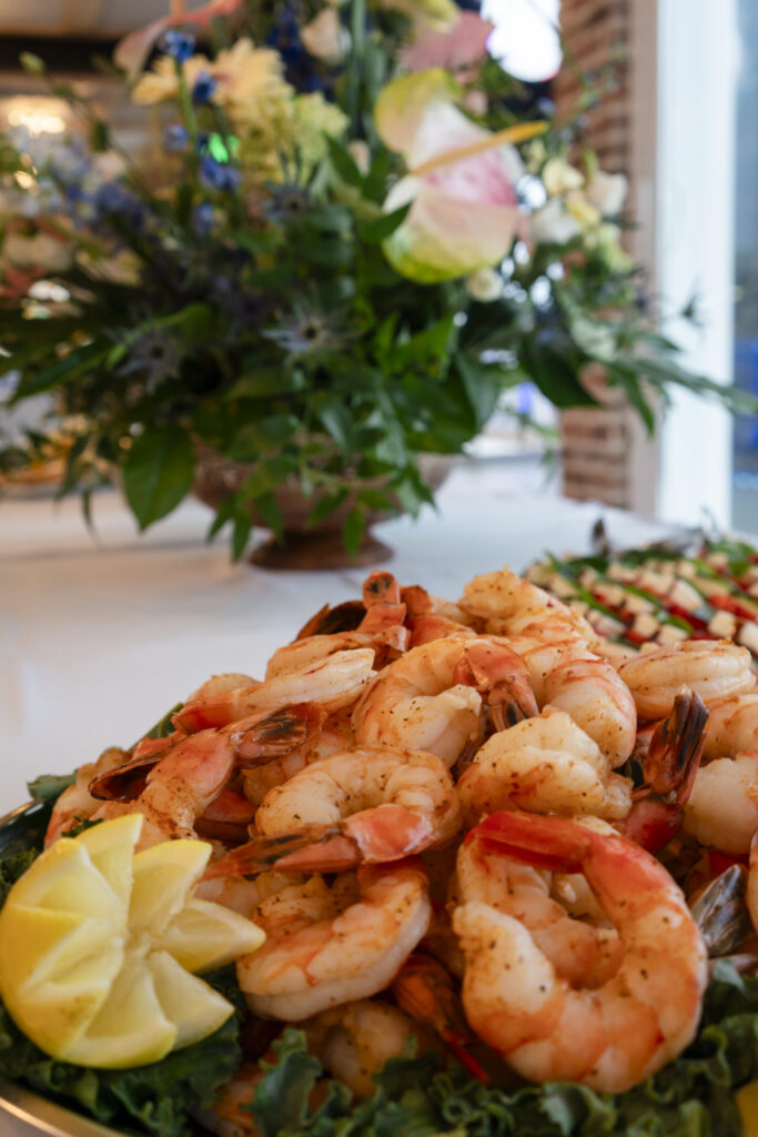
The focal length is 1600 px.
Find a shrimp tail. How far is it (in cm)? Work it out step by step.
Pixel: (667, 773)
Opposite edges: (644, 847), (696, 693)
Apparent size = sqrt((696 - 644)^2 + (847 - 693)^2) = 163 px
Real size ≈ 4.5 cm
Depth = focal length * real size / apparent size = 1600 * 4.5 / 163 = 44.2 cm
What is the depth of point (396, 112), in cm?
71.7
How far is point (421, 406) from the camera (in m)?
0.821
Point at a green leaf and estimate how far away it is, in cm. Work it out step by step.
Pixel: (158, 473)
Opposite edges: (141, 529), (172, 428)
Apparent size = sqrt((172 - 141)^2 + (529 - 428)^2) = 106 px
Real size ≈ 5.4 cm
Depth = focal length * real size / apparent size = 1600 * 5.4 / 106 = 81.5 cm
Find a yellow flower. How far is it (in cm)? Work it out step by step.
Pixel: (230, 76)
Opposite edges: (137, 84), (282, 78)
Apparent size = sqrt((282 - 137)^2 + (84 - 78)^2) = 145 px
Real size ≈ 7.5 cm
Depth = focal length * real size / apparent size = 1600 * 7.5 / 145 = 82.8 cm
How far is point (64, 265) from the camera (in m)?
0.867
